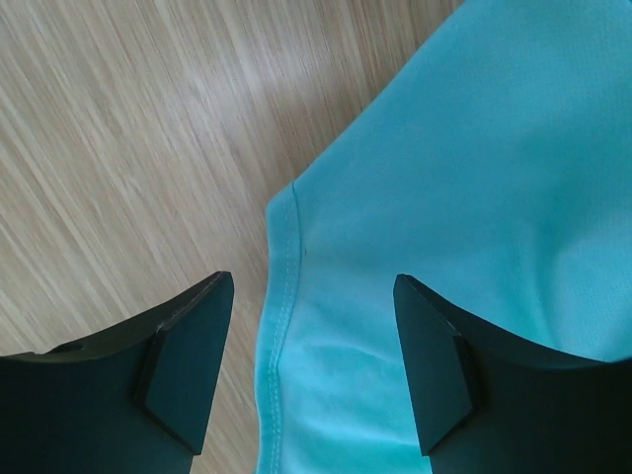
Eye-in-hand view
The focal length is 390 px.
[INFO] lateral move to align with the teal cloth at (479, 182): Right by 6.9 centimeters
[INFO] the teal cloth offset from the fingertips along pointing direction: 3.7 centimeters
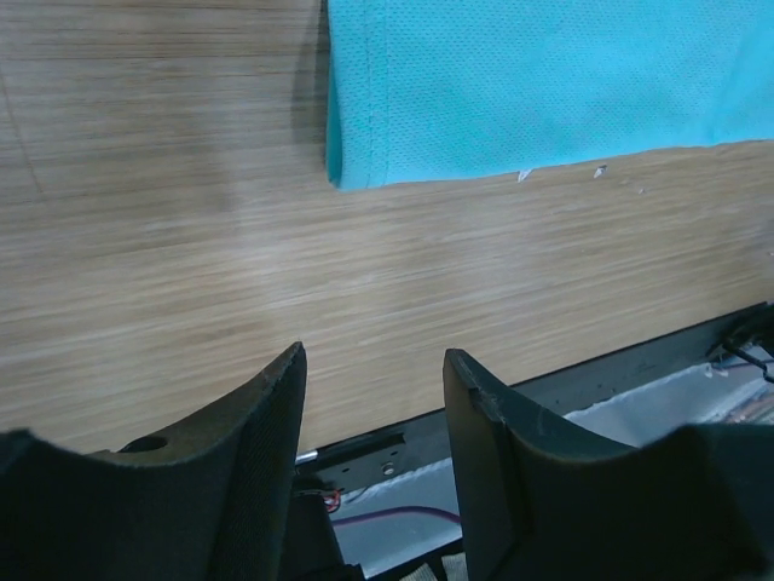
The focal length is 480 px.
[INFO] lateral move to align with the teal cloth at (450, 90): Right by 2.4 centimeters
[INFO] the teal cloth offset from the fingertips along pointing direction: 6.8 centimeters
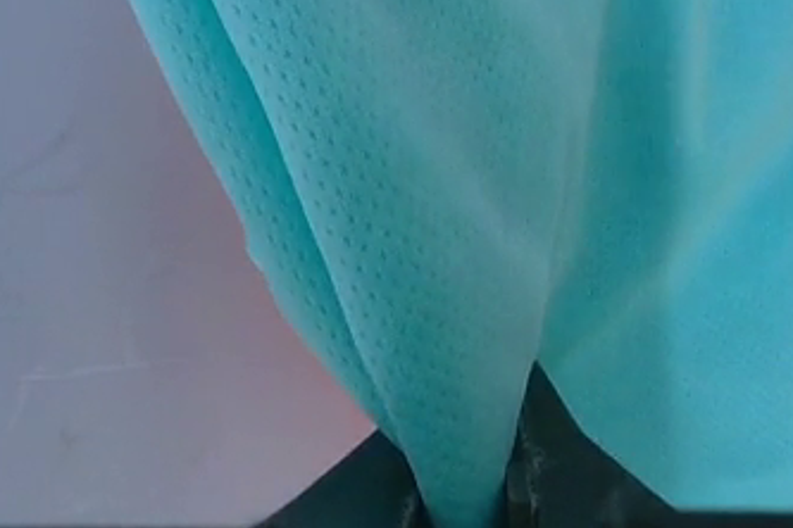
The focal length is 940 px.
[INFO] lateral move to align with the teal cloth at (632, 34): Right by 2.2 centimeters
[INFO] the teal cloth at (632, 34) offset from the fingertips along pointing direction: 2.9 centimeters
